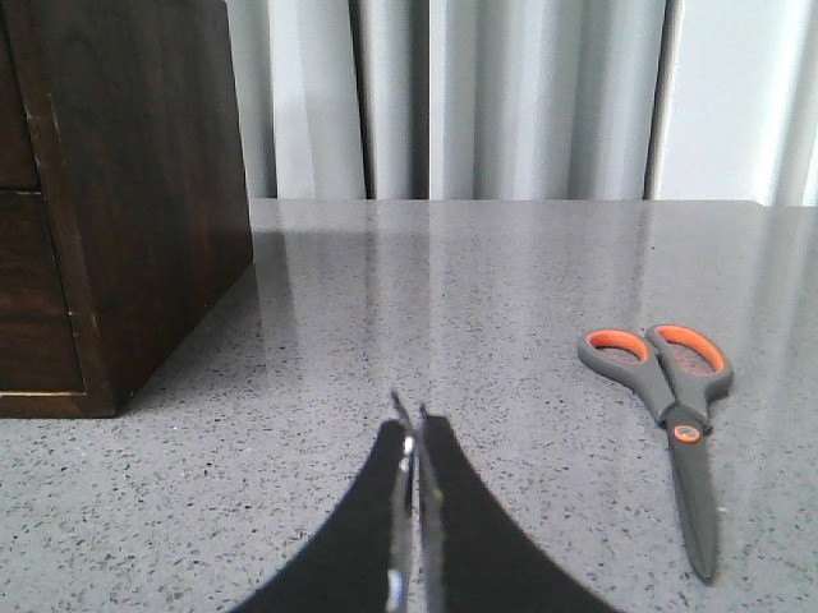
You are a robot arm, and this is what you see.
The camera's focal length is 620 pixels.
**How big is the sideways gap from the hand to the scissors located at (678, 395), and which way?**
13.1cm to the right.

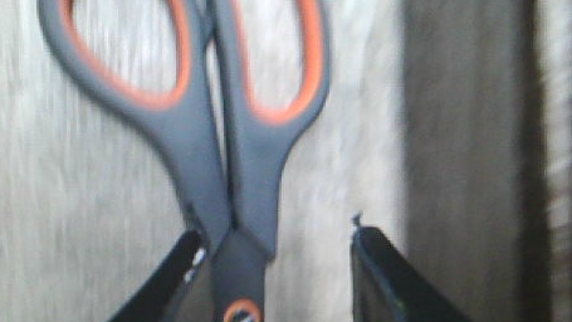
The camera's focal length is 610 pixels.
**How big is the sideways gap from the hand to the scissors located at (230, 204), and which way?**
1.7cm to the left.

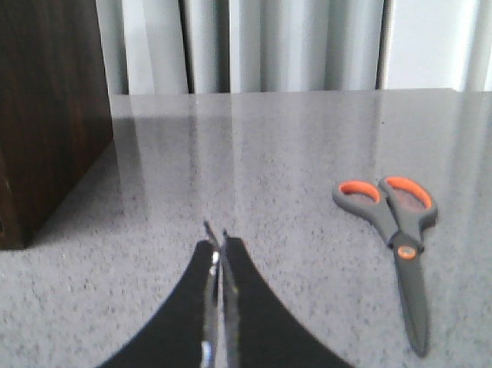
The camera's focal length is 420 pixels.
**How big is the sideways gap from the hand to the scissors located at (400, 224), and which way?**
13.4cm to the right.

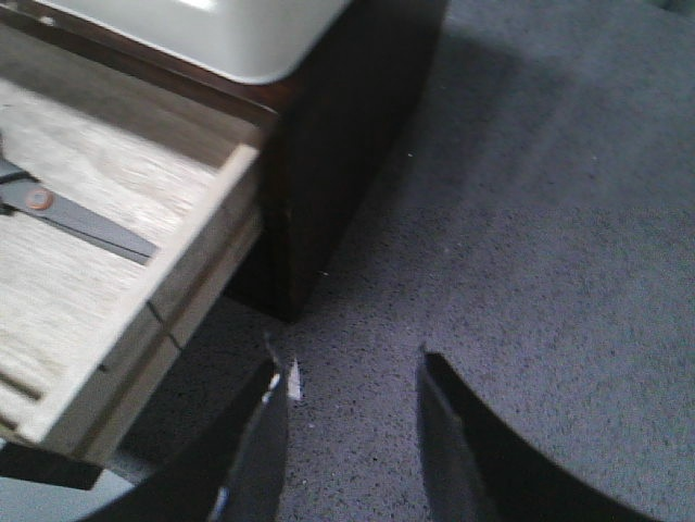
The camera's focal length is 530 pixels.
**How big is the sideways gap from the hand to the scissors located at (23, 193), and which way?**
16.3cm to the left.

